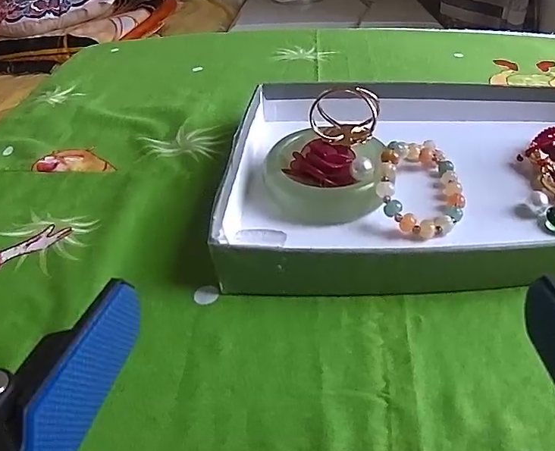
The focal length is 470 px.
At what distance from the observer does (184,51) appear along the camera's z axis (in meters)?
0.495

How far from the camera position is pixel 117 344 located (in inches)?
4.24

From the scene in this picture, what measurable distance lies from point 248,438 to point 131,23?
113.3 cm

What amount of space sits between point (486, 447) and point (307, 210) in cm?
15.1

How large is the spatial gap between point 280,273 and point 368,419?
7.6 centimetres

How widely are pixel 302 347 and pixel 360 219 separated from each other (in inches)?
3.45

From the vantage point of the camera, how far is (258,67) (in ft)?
1.452

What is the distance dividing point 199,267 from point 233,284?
0.097ft

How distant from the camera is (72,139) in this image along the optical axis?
35.3 cm

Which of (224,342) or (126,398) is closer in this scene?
(126,398)

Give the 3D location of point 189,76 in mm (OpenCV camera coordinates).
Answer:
(-87, -141, 434)

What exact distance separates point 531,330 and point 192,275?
0.557 ft

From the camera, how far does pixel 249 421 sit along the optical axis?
0.175 metres

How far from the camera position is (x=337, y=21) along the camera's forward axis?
104.8 centimetres

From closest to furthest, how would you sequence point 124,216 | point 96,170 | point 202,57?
point 124,216 → point 96,170 → point 202,57

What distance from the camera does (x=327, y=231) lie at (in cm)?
25.2

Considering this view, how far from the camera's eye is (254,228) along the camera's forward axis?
25.6 centimetres

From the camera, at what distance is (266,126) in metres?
0.336

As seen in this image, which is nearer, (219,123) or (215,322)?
(215,322)

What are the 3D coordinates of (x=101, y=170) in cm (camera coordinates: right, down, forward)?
(-12.6, -3.6, 31.5)

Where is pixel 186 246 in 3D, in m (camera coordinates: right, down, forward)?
(-0.050, 0.012, 0.253)

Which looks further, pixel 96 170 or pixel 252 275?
pixel 96 170

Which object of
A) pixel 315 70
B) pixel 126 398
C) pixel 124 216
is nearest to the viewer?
pixel 126 398
